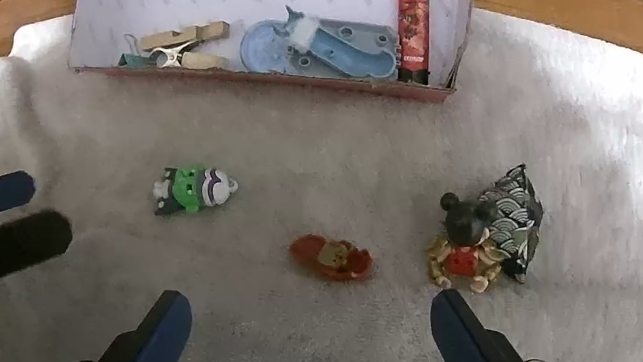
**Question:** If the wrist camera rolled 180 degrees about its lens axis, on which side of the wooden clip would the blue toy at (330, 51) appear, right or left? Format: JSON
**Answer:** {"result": "left"}

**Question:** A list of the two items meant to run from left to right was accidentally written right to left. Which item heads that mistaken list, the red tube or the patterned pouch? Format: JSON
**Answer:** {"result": "the patterned pouch"}

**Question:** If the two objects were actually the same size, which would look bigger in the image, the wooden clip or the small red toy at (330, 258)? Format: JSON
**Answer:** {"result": "the small red toy"}

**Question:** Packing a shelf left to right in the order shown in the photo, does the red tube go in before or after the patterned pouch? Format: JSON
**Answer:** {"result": "before"}

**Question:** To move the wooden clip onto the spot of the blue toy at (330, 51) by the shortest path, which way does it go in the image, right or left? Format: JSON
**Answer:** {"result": "right"}

